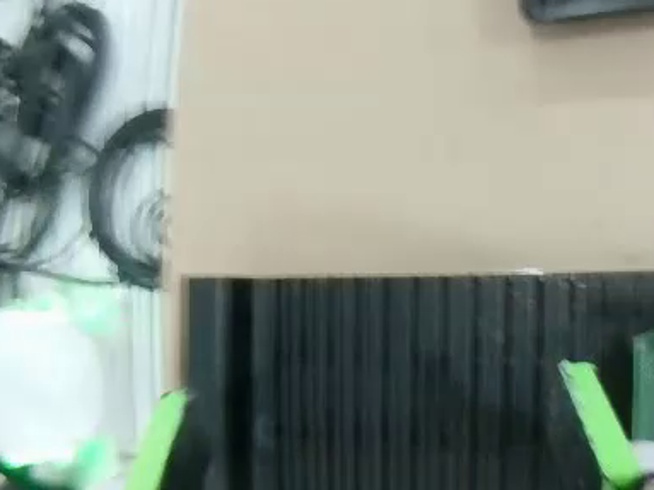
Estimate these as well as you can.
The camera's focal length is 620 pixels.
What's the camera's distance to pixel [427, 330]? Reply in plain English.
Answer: Close to 30.9 cm.
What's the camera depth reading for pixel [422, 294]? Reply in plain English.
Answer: Estimated at 31.1 cm.
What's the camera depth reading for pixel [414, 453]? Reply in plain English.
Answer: I'd estimate 30.8 cm.
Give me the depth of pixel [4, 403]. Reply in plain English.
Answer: It's about 50.0 cm away.
